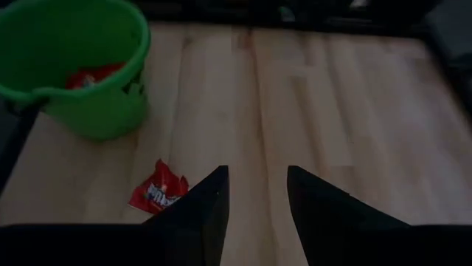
[request] Taking x to grow rightward, would the offset dx = x_centre - x_object for the red candy packet at pixel (x=163, y=188) be positive or negative?
[reply] Positive.
[request] To reach the red candy packet at pixel (x=163, y=188) from the image centre, should the gripper move towards or away from the image's left edge?
[reply] Towards.
[request] Of the two upright gridlines in a rule-of-thirds overlay, which one, left or right, is more distant from the green bucket at pixel (x=64, y=35)?
[reply] Right.
